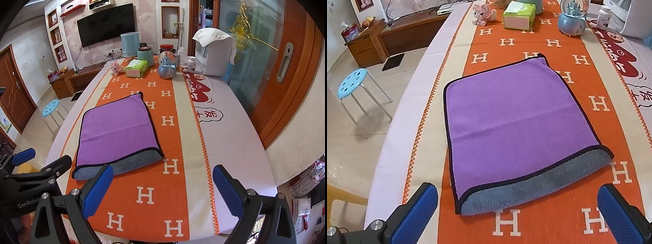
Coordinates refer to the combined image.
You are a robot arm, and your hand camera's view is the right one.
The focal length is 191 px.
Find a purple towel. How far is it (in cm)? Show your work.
Location: (513, 125)
Endpoints: (448, 153), (585, 113)
Apparent size = √((585 - 448)² + (153 - 113)²) = 143 px
Actual size ≈ 29.7 cm
Distance from the camera = focal length · actual size / apparent size = 191 · 29.7 / 143 = 39.7 cm
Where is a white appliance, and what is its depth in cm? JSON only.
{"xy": [634, 4], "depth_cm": 48.5}
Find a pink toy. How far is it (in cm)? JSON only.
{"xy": [483, 12], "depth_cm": 62.2}
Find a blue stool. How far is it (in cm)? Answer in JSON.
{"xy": [355, 85], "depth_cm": 97.0}
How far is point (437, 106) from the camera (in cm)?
43.0
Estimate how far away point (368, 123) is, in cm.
137.8
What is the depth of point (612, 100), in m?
0.429
